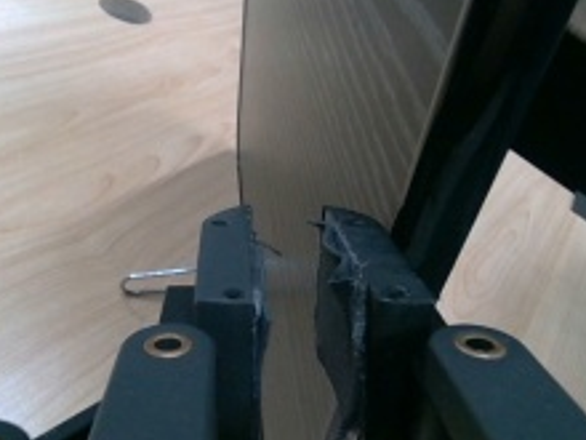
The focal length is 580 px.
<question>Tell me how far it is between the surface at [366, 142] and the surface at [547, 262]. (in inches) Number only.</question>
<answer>17.8</answer>
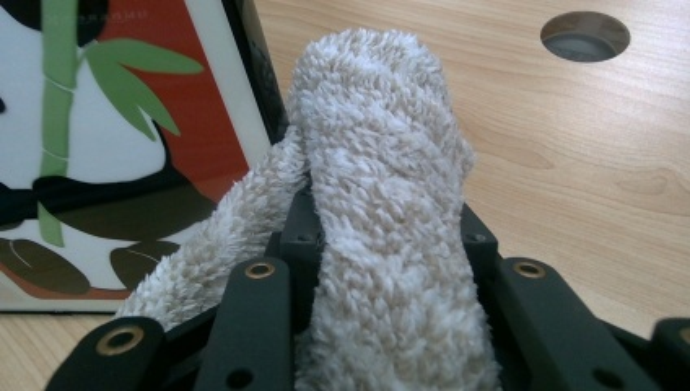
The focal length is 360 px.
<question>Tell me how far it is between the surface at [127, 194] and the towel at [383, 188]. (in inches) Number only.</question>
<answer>4.4</answer>
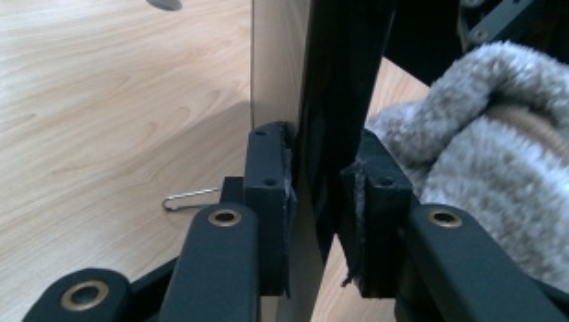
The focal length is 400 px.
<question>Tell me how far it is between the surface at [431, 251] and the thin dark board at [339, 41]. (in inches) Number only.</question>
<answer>1.5</answer>
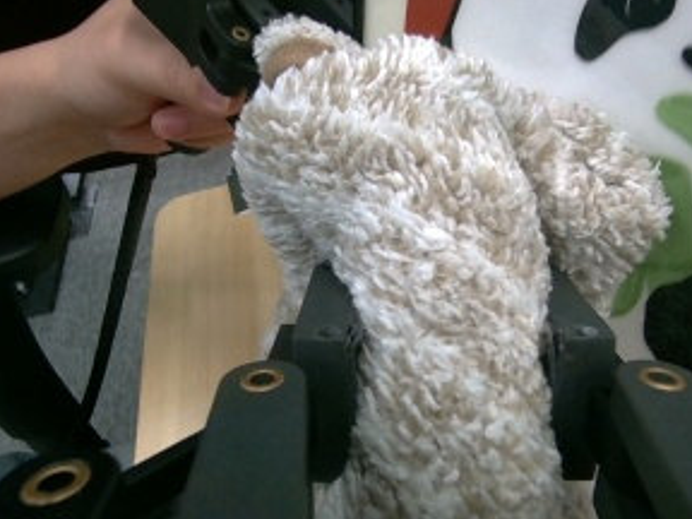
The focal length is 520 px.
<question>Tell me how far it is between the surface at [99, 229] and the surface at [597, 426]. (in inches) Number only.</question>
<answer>59.1</answer>
